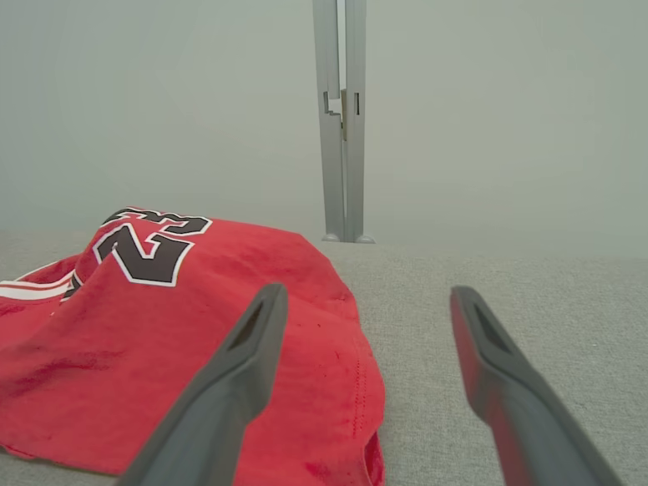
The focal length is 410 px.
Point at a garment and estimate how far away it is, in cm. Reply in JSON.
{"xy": [43, 371], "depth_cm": 24.9}
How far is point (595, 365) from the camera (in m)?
0.304
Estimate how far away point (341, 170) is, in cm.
75.1
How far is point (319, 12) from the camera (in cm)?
63.5
